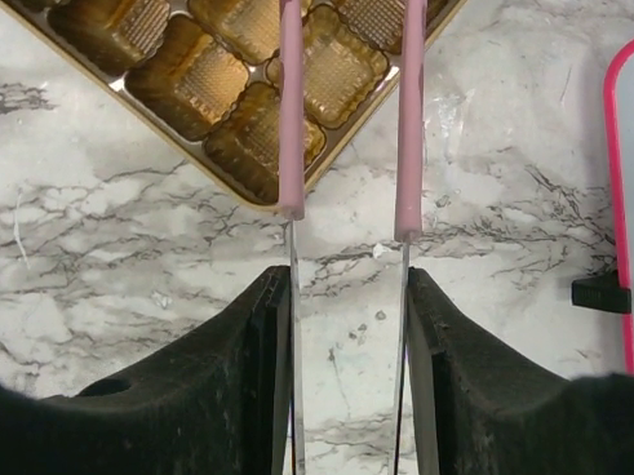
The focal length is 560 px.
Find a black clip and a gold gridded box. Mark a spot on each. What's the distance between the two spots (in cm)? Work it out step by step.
Black clip: pixel (601, 293), depth ≈ 29.1 cm
Gold gridded box: pixel (187, 75), depth ≈ 28.7 cm
Difference in the image plane ≈ 24.2 cm
Depth difference = 29.1 - 28.7 = 0.4 cm
Total distance = sqrt(difference in the image plane^2 + depth difference^2) = sqrt(24.2^2 + 0.4^2) = 24.2 cm
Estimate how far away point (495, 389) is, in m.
0.07
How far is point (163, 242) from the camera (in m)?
0.30
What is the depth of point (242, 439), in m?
0.08
